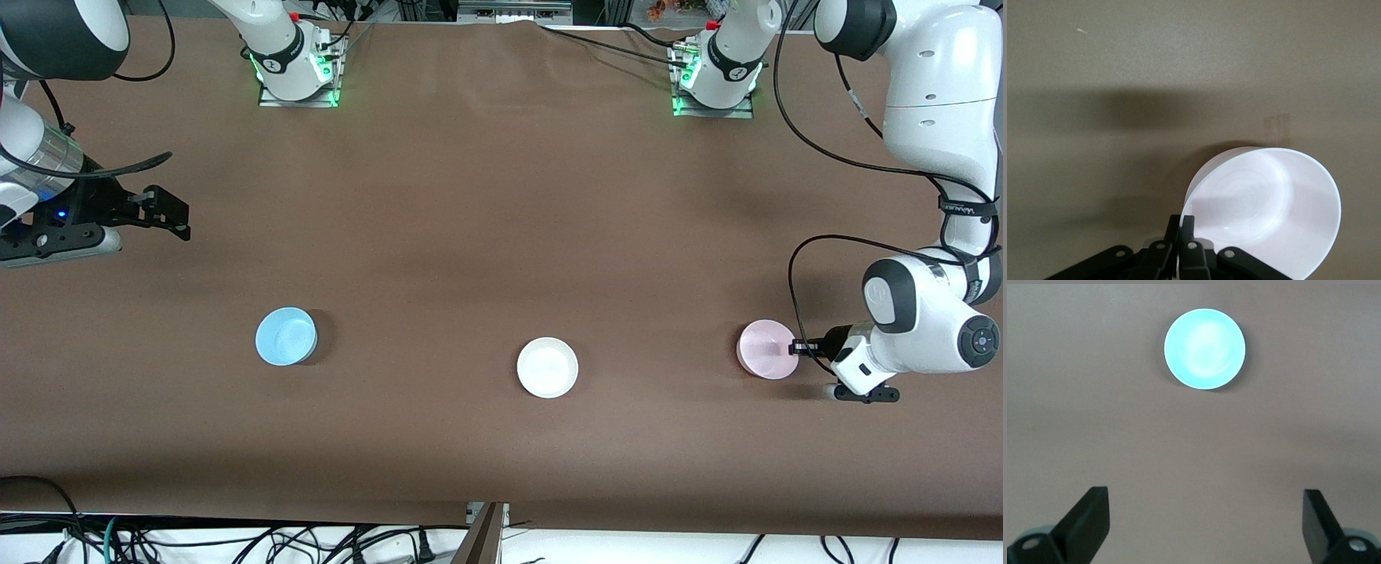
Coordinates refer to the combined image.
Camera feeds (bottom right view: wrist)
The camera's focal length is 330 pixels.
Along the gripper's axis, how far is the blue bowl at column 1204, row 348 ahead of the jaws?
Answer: approx. 374 millimeters
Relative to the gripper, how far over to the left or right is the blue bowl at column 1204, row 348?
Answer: left: 28 millimeters
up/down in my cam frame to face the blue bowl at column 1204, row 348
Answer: up
